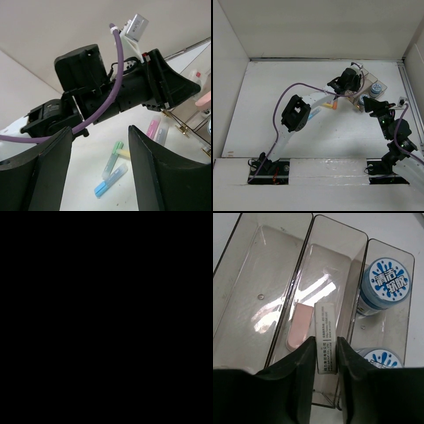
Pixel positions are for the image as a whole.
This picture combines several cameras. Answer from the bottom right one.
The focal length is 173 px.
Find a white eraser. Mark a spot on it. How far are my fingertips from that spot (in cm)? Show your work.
Where the fingertips would meet: at (326, 339), depth ≈ 14.9 cm
White eraser: at (324, 323), depth ≈ 13.8 cm
Forward = object depth − fingertip depth = 13.8 − 14.9 = -1.1 cm
Right of the fingertips ≈ -0.1 cm
Down from the fingertips ≈ -1.5 cm
Straight-line distance = √(forward² + right² + down²) = √((-1.1)² + (-0.1)² + (-1.5)²) = 1.9 cm
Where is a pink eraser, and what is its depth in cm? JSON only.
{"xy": [299, 325], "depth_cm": 21.0}
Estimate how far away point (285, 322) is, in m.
0.24
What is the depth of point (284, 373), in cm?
7.1
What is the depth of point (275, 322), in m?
0.24
